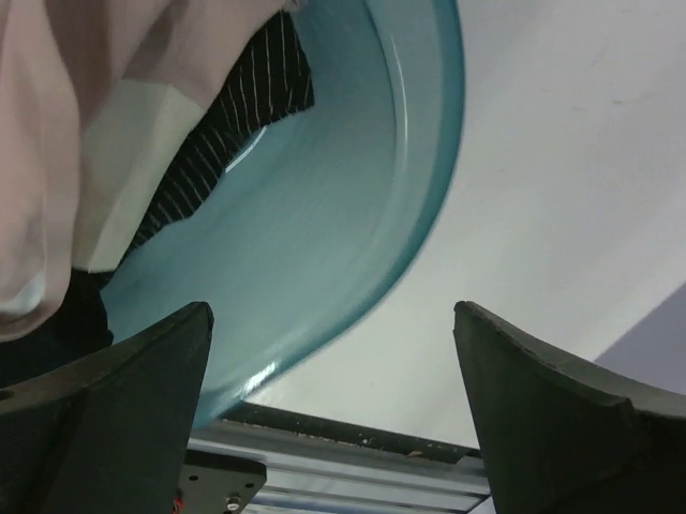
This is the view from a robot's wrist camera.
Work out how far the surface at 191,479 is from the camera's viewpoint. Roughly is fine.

0.31 m

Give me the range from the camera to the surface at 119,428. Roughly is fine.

0.09 m

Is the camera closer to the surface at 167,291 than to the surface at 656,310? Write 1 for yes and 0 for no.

1

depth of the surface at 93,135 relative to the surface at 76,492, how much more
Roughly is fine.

0.05 m

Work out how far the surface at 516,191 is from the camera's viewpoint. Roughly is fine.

0.22 m

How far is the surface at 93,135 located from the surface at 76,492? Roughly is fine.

0.09 m

